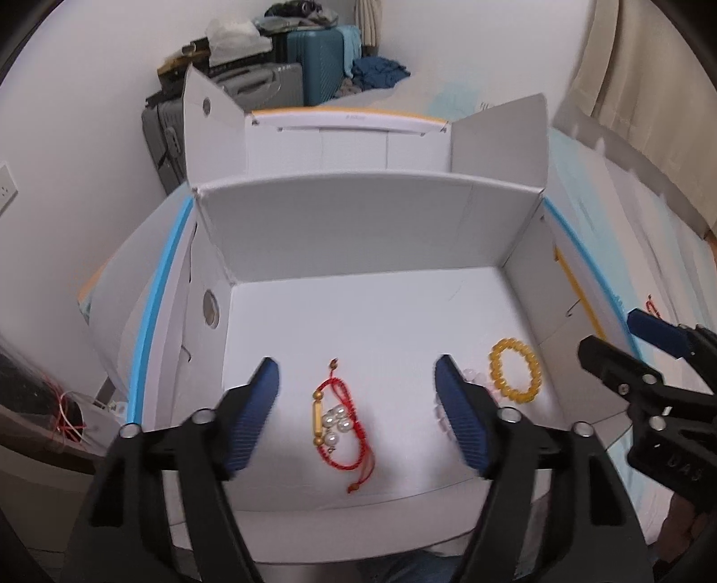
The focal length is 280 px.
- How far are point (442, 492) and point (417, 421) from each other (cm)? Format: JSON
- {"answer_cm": 6.9}
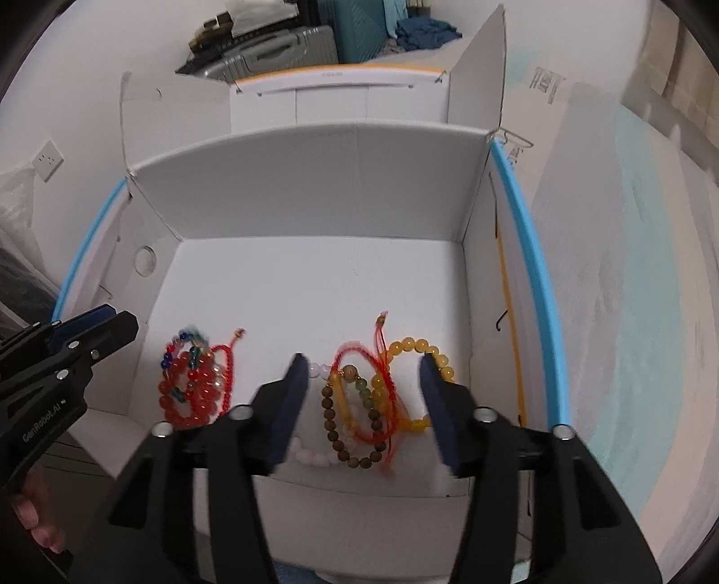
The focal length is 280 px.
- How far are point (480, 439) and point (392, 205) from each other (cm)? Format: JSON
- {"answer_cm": 19.4}
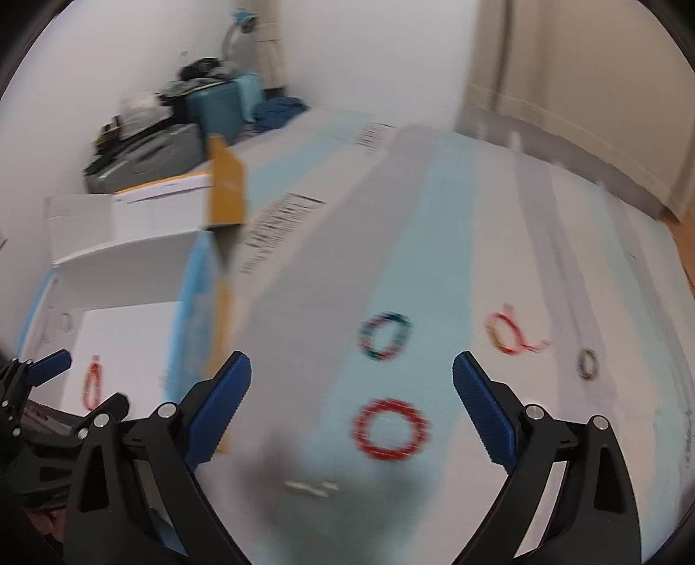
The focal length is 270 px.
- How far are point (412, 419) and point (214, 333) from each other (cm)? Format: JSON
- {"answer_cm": 24.1}
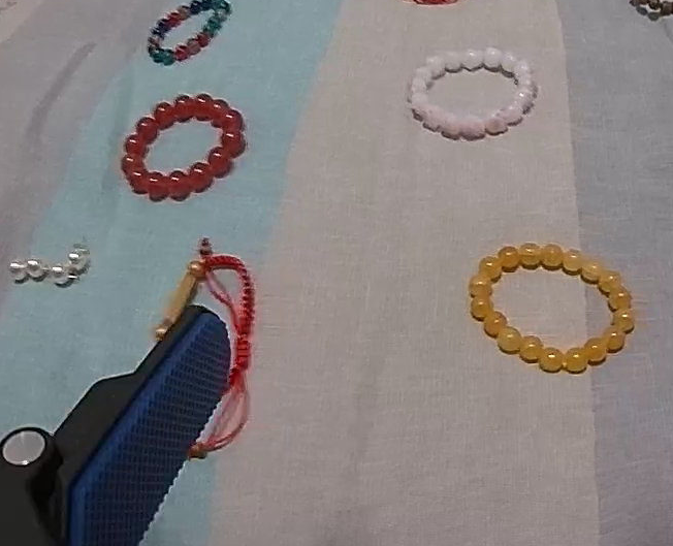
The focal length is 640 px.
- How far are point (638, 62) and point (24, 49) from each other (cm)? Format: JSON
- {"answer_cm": 46.1}
